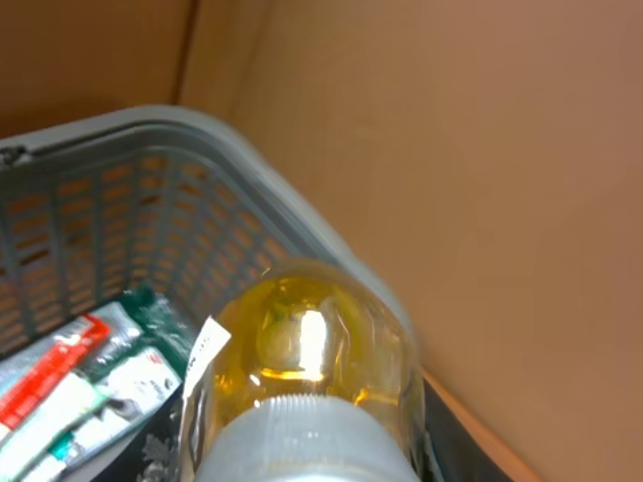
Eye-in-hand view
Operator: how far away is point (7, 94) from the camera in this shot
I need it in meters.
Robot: 0.351
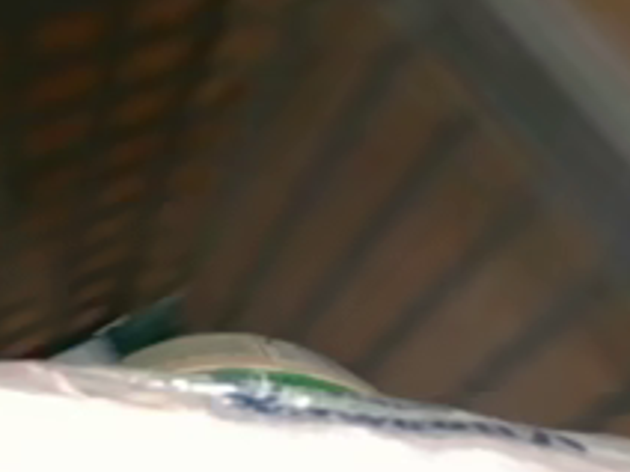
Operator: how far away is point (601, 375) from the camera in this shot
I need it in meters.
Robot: 0.317
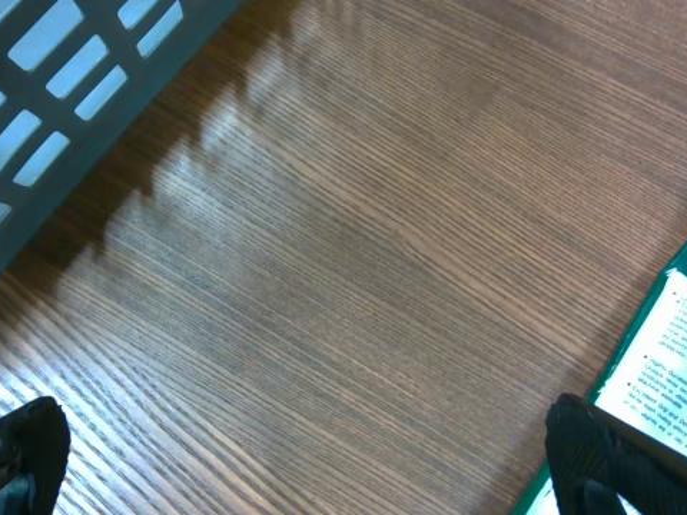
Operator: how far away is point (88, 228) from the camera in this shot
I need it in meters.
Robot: 0.230
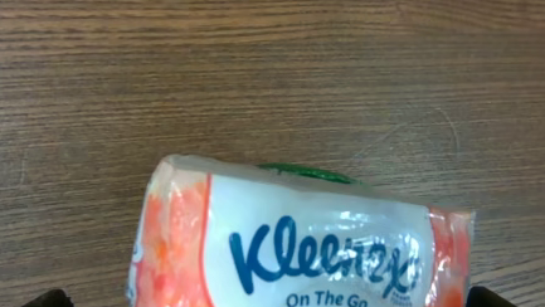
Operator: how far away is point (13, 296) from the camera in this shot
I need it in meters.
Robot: 0.146
